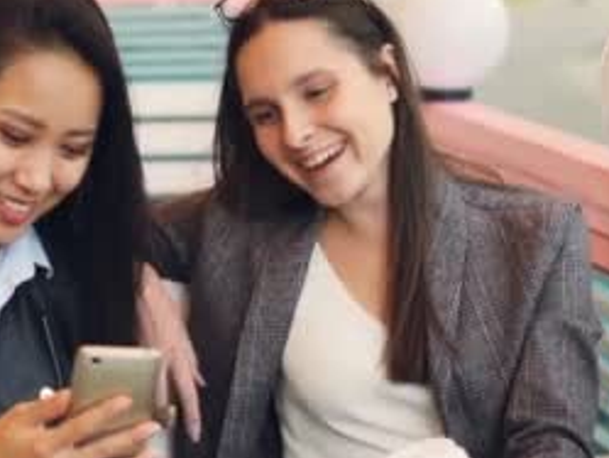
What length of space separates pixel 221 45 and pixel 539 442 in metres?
3.40

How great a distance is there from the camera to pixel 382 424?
2.61 metres

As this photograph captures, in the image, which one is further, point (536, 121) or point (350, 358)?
point (536, 121)

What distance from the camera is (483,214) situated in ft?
8.76

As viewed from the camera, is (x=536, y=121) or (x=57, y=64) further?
(x=536, y=121)

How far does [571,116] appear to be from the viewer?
159 inches

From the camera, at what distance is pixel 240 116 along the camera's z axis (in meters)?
2.70

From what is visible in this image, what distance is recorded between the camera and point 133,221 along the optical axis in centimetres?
252

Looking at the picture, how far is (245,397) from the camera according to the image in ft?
8.77

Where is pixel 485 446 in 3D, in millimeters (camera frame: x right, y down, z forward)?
(209, 251, 2611)

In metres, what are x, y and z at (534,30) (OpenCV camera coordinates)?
(0.51, -0.44, 5.08)

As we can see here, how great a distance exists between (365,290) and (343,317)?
1.9 inches

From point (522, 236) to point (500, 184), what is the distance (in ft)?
0.41

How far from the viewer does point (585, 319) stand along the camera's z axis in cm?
260

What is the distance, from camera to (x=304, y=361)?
2650mm

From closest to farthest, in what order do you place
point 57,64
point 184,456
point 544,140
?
point 57,64, point 184,456, point 544,140

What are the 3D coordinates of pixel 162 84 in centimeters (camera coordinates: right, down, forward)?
(-33, -33, 517)

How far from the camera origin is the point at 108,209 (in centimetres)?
251

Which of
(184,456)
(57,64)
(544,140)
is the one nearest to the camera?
(57,64)

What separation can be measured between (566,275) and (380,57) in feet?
1.08

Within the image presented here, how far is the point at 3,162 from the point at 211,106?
267 centimetres

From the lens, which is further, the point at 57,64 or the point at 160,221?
the point at 160,221

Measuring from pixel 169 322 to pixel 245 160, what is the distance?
0.22 meters
